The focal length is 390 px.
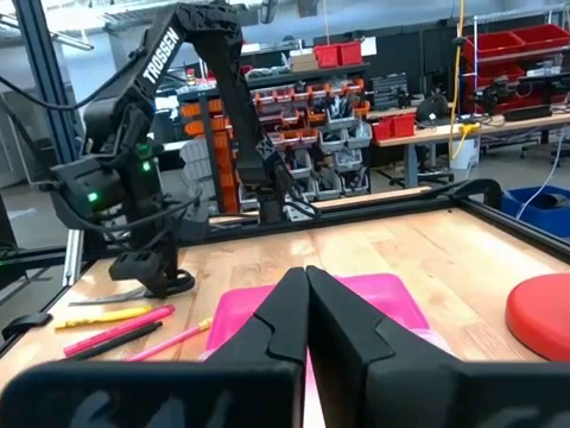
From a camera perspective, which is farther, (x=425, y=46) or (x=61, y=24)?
(x=61, y=24)

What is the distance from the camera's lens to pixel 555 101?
310.3 centimetres

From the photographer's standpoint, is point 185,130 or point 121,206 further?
point 185,130

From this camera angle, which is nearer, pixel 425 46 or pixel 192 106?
pixel 192 106

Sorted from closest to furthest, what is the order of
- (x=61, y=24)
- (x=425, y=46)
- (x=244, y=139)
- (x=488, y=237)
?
1. (x=488, y=237)
2. (x=244, y=139)
3. (x=425, y=46)
4. (x=61, y=24)

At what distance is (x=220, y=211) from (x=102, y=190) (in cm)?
211.9

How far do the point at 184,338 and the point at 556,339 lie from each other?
36.2 cm

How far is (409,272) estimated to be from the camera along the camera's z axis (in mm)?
529

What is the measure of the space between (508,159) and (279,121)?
2752 millimetres

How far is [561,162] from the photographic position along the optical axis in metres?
3.401

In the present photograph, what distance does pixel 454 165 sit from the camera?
3517 millimetres

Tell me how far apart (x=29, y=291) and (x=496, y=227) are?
119.25 inches

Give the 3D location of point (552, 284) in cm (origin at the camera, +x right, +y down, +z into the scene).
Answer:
(27.4, 7.3, 40.6)

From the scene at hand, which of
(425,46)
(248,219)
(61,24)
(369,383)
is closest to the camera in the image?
(369,383)

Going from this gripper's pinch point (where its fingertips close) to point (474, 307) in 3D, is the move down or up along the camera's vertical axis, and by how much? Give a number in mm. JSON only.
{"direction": "down", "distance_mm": 84}

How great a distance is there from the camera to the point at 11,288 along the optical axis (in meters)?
2.737

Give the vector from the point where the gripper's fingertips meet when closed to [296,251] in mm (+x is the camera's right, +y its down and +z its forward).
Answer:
(12, 44, 541)

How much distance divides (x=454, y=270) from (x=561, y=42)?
4.201 m

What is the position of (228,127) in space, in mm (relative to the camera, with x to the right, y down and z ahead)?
(-349, -527, 2354)

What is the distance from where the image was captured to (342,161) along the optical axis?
7.149ft

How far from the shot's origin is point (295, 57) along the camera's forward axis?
2034 mm

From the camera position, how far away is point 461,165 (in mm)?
3510

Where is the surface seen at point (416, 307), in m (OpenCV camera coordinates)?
(0.133, 0.095, 0.398)

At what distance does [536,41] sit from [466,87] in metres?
0.844

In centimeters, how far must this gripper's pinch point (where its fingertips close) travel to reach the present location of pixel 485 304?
39.9

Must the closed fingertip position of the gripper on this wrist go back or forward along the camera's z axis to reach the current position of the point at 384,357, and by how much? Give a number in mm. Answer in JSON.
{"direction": "back", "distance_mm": 50}

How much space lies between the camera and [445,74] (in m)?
3.673
